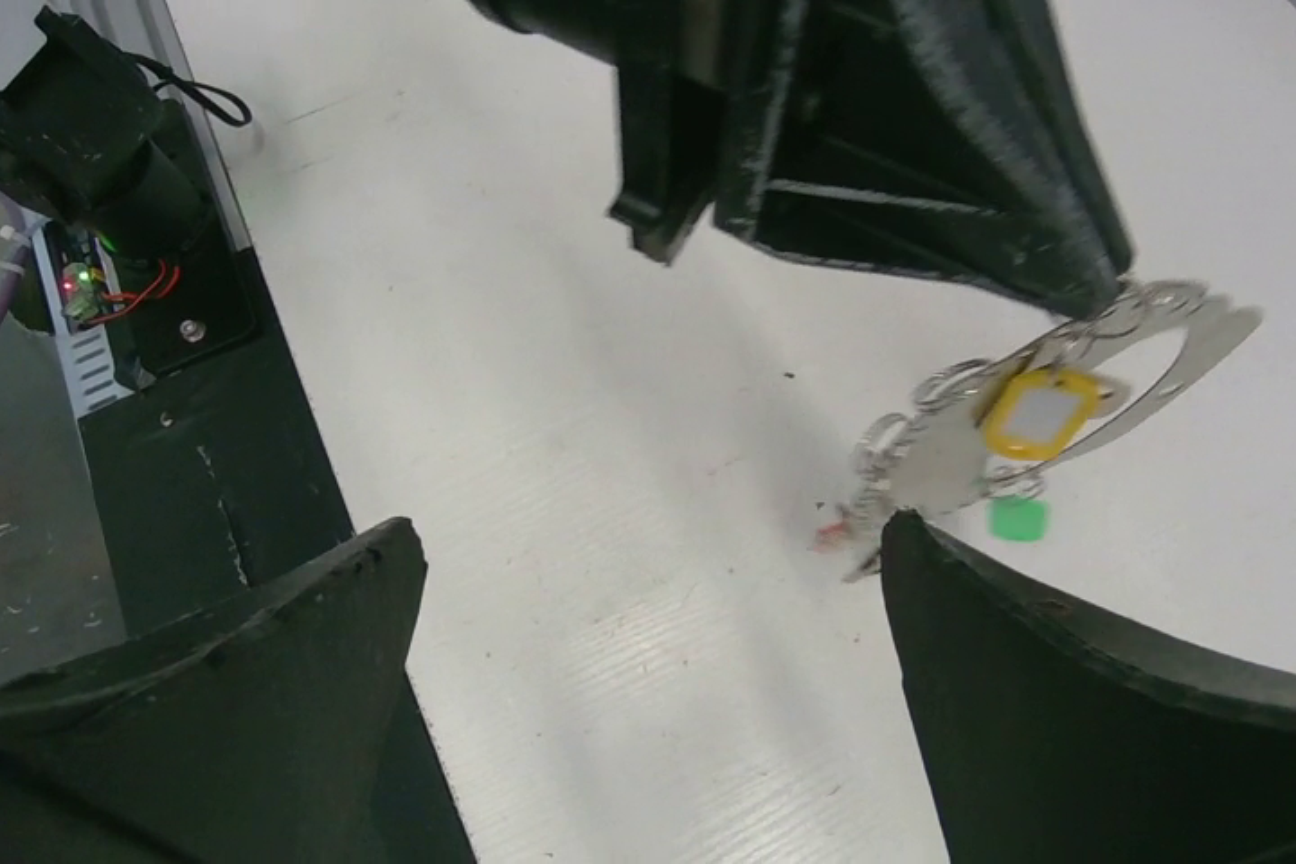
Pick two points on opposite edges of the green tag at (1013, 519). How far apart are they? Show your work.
Physical span ≈ 3.1 cm
Opposite edges: (989, 519), (1046, 519)
Apparent span = 1046 - 989 = 57 px
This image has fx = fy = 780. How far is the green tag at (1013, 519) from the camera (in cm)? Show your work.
Distance = focal length * physical span / apparent span = 780 * 3.1 / 57 = 42.4 cm
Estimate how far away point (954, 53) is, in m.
0.120
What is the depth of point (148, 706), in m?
0.069
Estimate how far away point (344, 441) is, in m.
0.436
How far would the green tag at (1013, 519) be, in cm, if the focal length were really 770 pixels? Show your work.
Distance = focal length * physical span / apparent span = 770 * 3.1 / 57 = 41.9 cm
